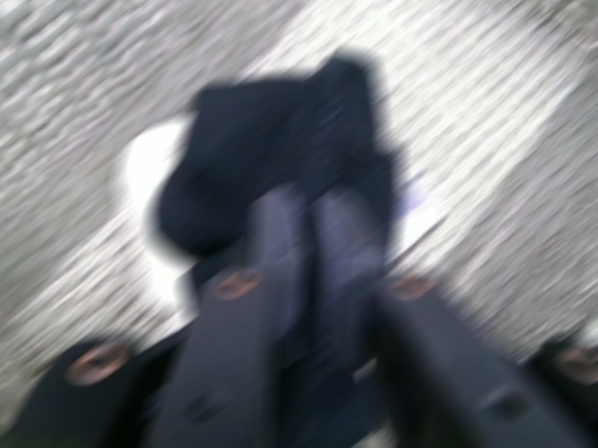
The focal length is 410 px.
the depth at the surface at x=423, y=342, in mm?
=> 63
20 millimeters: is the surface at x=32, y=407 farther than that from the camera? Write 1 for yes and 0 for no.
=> 1
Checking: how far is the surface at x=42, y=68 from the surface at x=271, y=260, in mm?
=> 163
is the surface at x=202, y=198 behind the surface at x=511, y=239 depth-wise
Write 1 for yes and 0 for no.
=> 0
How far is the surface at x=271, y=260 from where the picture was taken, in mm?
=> 85
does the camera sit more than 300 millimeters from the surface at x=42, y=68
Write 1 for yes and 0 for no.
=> 0
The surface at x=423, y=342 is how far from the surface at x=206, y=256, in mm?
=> 131
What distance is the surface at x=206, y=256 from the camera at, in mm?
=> 180
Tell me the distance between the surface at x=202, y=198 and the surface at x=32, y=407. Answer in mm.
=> 133
